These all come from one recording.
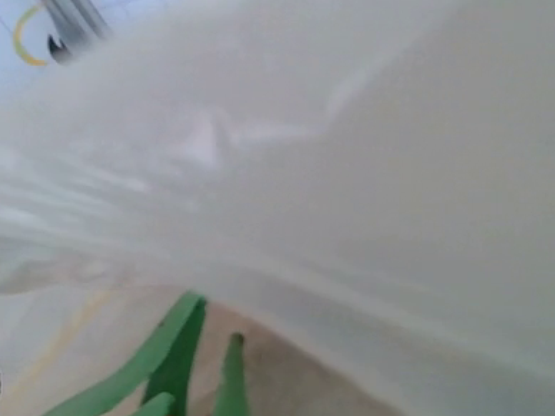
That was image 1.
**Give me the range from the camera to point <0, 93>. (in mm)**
Roughly 576 mm.

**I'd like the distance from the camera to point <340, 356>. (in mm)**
Roughly 242 mm.

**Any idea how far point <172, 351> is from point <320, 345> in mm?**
Roughly 66 mm.

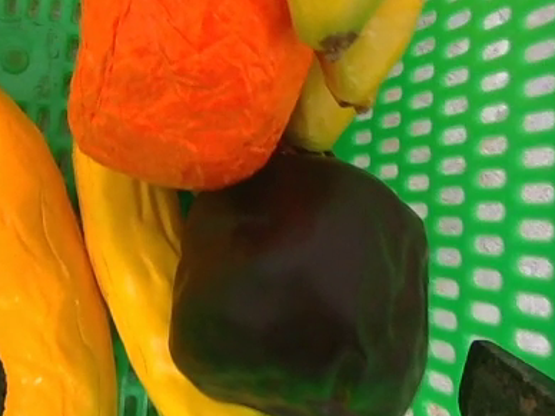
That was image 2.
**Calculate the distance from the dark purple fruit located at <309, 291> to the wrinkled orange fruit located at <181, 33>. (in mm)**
Roughly 53 mm.

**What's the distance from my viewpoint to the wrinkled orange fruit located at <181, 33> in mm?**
Roughly 85 mm.

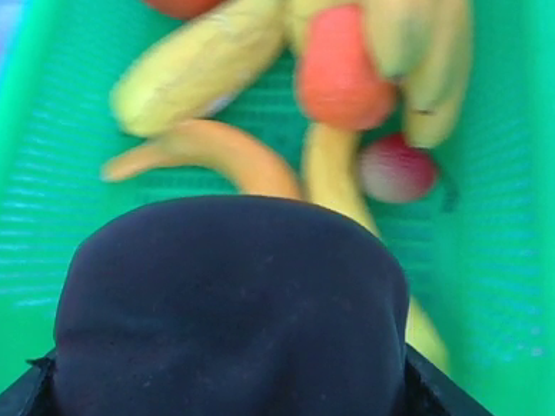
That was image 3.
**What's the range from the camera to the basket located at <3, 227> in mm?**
Roughly 261 mm.

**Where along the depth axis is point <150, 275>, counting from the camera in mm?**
Roughly 80 mm.

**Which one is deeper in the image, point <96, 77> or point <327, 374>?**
Point <96, 77>.

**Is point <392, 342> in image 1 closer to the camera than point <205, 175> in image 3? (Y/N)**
Y.

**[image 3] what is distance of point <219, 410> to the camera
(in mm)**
Roughly 72 mm.

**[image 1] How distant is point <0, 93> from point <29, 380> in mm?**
Roughly 383 mm.

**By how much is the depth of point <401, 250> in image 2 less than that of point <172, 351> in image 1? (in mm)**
105 mm.

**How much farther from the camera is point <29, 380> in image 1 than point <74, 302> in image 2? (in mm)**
177 mm.

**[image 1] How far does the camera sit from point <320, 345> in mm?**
Roughly 249 mm.

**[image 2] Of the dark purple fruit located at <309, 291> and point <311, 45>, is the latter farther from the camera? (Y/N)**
N.

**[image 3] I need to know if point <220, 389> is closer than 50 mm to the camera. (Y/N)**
N.

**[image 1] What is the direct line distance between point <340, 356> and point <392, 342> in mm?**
Roughly 24 mm.

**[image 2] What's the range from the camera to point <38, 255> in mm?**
Roughly 128 mm.

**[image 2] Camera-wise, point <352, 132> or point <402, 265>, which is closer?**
Point <402, 265>.

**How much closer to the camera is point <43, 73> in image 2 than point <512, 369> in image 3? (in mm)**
68 mm.

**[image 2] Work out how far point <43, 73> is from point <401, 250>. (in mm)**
Roughly 115 mm.

